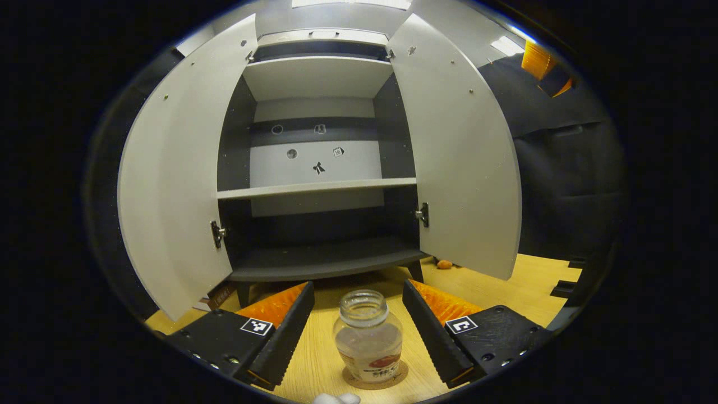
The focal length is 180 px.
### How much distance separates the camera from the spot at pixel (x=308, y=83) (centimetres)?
approx. 47.2 cm

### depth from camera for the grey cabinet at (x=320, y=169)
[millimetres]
approx. 608 mm

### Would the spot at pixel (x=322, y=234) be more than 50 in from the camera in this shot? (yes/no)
no

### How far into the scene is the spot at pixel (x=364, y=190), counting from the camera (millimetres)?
approx. 635 mm

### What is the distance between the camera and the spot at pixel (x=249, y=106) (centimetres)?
approx. 43.0 cm

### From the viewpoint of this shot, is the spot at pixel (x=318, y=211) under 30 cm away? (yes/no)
no

